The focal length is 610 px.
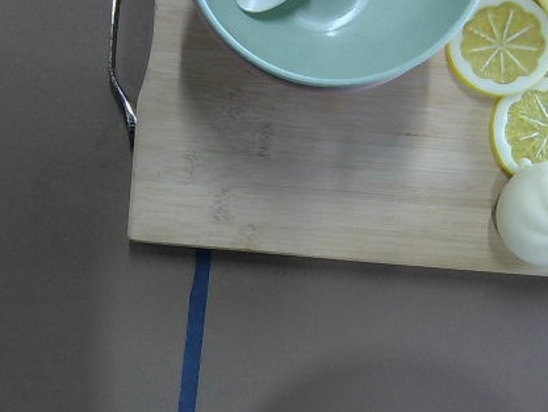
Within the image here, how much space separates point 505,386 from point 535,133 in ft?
0.481

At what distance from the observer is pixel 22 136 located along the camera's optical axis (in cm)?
33.1

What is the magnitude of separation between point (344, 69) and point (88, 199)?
158 millimetres

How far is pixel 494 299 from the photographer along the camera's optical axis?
36.5 centimetres

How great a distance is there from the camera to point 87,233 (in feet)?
1.102

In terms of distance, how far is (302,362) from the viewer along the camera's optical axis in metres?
0.352

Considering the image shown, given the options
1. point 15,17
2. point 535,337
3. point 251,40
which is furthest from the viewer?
point 535,337

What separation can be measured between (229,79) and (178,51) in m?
0.032

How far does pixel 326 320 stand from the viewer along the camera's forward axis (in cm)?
35.3

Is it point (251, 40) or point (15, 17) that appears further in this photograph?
point (15, 17)

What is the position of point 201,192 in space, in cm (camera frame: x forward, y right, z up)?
(33.4, -4.0, 0.7)

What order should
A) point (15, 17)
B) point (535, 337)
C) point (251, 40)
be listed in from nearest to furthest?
point (251, 40), point (15, 17), point (535, 337)

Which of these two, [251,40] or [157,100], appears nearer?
[251,40]

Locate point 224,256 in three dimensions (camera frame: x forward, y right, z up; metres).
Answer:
(0.345, -0.029, -0.028)

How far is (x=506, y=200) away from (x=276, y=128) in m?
0.131

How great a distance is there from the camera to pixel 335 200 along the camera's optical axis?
1.132ft

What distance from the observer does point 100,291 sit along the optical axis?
0.337m

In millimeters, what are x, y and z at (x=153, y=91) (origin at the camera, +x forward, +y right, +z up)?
(330, -66, 63)

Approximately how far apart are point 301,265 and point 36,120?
0.562 ft

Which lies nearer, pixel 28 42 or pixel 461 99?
pixel 28 42

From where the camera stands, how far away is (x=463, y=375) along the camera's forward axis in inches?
14.32

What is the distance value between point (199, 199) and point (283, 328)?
0.291ft

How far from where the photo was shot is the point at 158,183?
1.087 ft
